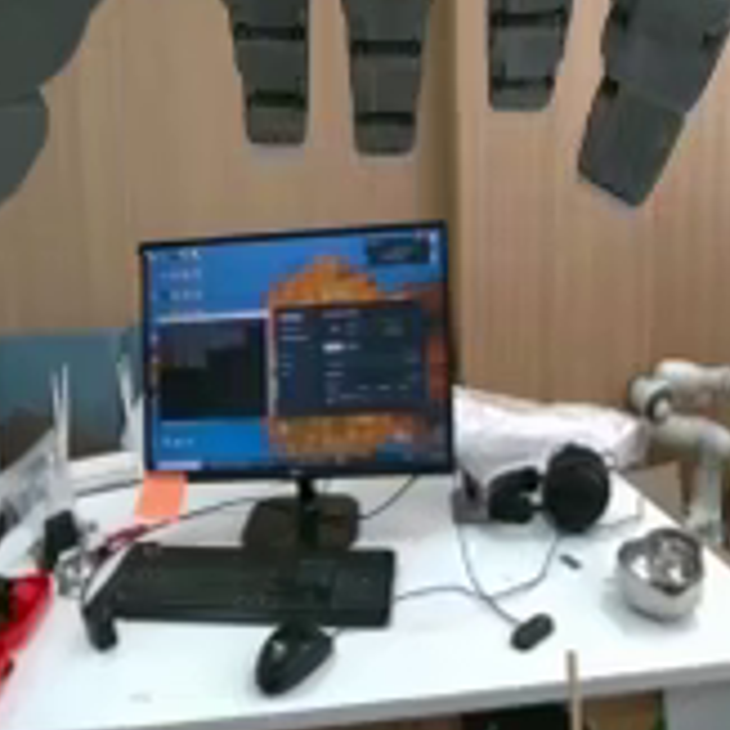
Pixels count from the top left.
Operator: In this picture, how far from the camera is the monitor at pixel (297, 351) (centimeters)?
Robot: Looks like 106.0cm.
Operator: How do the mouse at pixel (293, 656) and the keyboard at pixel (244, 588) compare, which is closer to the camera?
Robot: The mouse sits closer.
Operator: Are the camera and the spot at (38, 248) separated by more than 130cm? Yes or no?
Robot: yes
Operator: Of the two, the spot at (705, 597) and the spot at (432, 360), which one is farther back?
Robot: My answer is the spot at (432, 360).
